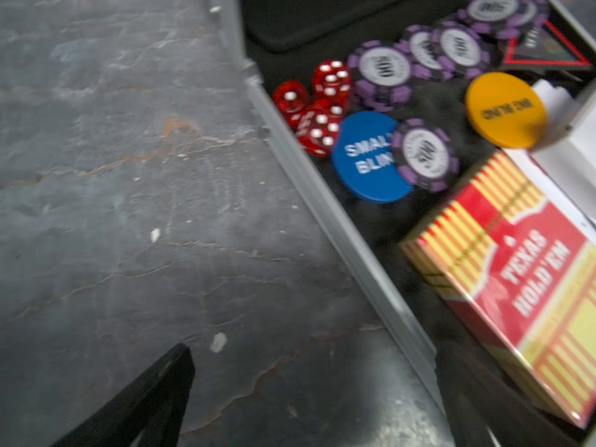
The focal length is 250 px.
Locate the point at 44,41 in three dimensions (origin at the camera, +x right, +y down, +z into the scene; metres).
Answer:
(-0.146, -0.099, 0.151)

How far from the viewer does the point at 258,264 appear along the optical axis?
0.132 metres

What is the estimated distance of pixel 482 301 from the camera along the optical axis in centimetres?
9.8

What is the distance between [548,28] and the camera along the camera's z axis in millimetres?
153

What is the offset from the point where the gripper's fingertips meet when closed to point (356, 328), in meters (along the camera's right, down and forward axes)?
(0.024, 0.002, 0.031)

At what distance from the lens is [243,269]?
0.429ft

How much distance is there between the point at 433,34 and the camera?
14.7 cm

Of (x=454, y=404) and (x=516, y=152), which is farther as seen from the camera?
(x=516, y=152)

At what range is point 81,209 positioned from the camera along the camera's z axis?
0.434 feet

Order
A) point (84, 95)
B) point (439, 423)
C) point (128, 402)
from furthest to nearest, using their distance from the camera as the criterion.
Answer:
point (84, 95), point (439, 423), point (128, 402)

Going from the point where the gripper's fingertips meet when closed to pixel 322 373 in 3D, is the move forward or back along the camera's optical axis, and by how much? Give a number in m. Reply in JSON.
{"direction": "forward", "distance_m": 0.026}

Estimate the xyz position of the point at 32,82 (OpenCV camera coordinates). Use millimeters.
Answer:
(-146, -73, 145)

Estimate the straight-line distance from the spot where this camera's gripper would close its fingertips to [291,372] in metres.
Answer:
0.033

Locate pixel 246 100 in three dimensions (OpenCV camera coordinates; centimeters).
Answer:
(-3.1, -7.0, 15.2)

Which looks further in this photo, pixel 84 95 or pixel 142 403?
pixel 84 95

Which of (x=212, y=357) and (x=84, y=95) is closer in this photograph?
(x=212, y=357)

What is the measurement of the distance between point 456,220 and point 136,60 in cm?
19.4

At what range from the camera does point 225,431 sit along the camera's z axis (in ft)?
0.379

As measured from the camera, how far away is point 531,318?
0.320 feet

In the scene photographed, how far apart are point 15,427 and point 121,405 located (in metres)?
0.089

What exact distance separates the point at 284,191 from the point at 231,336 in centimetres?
7.5

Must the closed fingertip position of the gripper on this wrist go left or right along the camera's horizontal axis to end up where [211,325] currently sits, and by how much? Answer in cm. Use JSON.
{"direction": "left", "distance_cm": 4.7}

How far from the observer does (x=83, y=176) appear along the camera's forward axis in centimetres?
13.6

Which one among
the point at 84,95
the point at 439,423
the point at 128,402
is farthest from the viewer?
the point at 84,95

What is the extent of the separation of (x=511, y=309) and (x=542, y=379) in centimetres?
2.6

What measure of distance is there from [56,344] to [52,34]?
16.2cm
